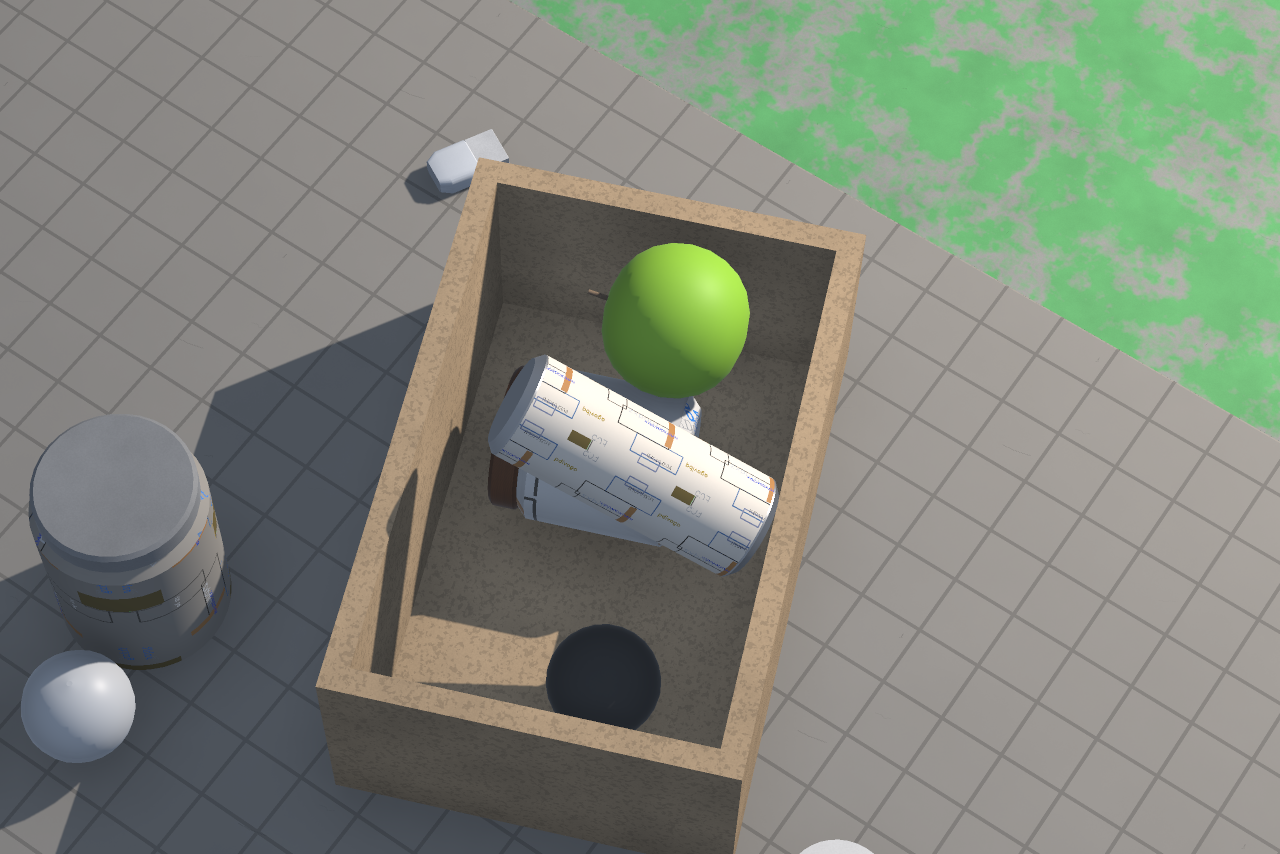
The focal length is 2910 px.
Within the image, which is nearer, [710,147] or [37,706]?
[37,706]

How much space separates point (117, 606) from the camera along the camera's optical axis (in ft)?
4.577

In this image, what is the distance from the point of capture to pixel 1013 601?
1493 mm

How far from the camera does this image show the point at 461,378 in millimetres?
1485

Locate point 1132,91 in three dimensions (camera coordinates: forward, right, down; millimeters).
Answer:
(2461, 416, -284)

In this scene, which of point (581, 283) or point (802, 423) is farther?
point (581, 283)

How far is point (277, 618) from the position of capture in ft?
4.862

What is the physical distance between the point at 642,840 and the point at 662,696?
0.084 m

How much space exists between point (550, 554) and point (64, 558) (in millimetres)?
258

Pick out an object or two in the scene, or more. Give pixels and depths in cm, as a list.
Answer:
- jar [130,541]: 136.4 cm
- plug [462,161]: 160.1 cm

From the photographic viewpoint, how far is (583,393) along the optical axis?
1.357 meters

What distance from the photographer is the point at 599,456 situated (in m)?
1.353

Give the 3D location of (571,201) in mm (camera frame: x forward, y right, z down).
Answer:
(1468, -35, -114)

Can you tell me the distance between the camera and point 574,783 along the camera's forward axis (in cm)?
136.5

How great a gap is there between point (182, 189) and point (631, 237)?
0.279 m

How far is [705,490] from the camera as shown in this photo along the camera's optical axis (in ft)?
4.475

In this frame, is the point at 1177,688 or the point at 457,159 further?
the point at 457,159

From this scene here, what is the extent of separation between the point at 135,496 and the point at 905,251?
46.0 centimetres
